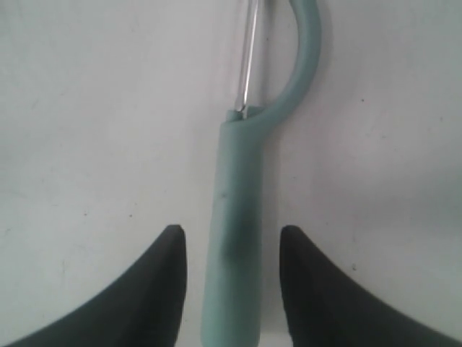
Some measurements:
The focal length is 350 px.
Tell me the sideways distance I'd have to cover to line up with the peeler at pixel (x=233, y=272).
0.2 centimetres right
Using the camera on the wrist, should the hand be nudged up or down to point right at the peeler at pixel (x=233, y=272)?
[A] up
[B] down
B
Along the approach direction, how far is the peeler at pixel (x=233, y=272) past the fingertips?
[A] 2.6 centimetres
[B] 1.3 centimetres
B
